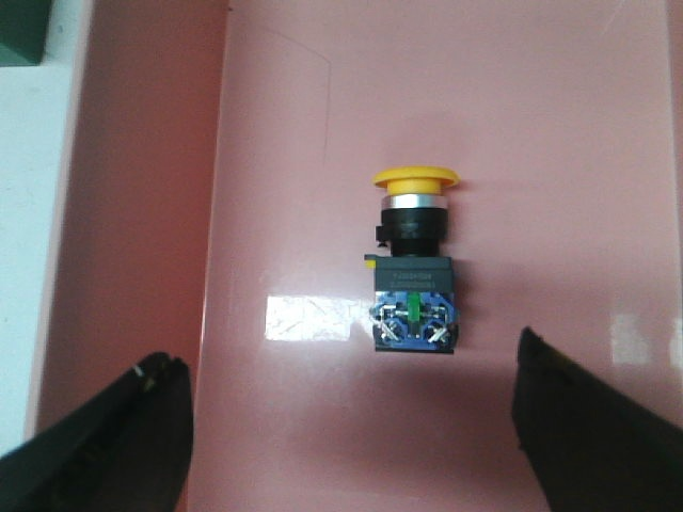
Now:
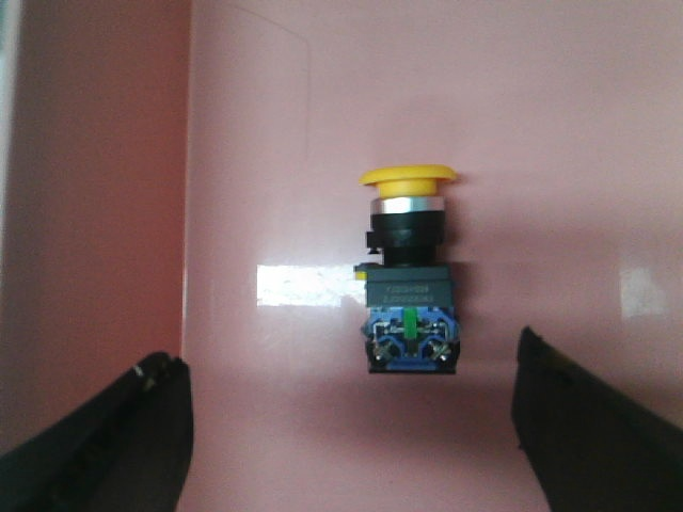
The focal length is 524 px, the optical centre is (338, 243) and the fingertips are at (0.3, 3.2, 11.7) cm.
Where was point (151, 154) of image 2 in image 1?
[185, 160]
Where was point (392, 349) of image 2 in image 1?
[396, 330]
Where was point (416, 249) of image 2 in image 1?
[421, 241]
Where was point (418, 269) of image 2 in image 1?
[422, 258]
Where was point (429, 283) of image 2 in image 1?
[432, 271]
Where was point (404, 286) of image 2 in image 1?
[410, 273]
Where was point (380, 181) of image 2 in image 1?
[390, 180]
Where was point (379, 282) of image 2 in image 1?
[387, 269]
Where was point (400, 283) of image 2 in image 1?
[406, 270]
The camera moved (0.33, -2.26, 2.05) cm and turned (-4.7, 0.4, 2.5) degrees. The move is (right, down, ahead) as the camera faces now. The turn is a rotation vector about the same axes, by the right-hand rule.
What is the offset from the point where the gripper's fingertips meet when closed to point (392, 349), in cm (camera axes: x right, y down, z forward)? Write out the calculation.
Same point in image 1: (396, 330)
Lens distortion: small
Without the rotation = (396, 330) rotated by (4.7, -0.4, -2.5) degrees = (395, 284)
Parallax in y = 284 - 349 = -65 px
Pixels from centre = 284 - 243 = 41 px
Depth = (focal length × move down - pixels from centre × move ahead) / parallax = (524 × (-2.26) - 41 × 2.05) / (-65) = (-1184.24 - 84.05) / (-65) = -1268.29 / (-65) = 19.5 cm
Right of the camera = (x - centre x) × depth / focal length = (392 - 338) × 19.5 / 524 = 2.0 cm
Down from the camera = (y - centre y) × depth / focal length = (349 - 243) × 19.5 / 524 = 3.9 cm
From the fingertips = (right, down, depth) - fingertips = (2.0, 3.9, 19.5) - (0.3, 3.2, 11.7) = (1.7, 0.7, 7.8) cm
Would closing now pinch that exact spot? no
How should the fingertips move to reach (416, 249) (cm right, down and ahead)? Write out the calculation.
Same point in image 1: (421, 241)
Lens distortion: small
Without the rotation = (421, 241) rotated by (4.7, -0.4, -2.5) degrees = (416, 194)
Parallax in y = 194 - 249 = -55 px
Pixels from centre = 194 - 243 = -49 px
Depth = (focal length × move down - pixels from centre × move ahead) / parallax = (524 × (-2.26) - (-49) × 2.05) / (-55) = (-1184.24 - (-100.45)) / (-55) = -1083.79 / (-55) = 19.7 cm
Right of the camera = (x - centre x) × depth / focal length = (416 - 338) × 19.7 / 524 = 2.9 cm
Down from the camera = (y - centre y) × depth / focal length = (249 - 243) × 19.7 / 524 = 0.2 cm
From the fingertips = (right, down, depth) - fingertips = (2.9, 0.2, 19.7) - (0.3, 3.2, 11.7) = (2.6, -3.0, 8.0) cm
Would closing now pinch that exact spot? no
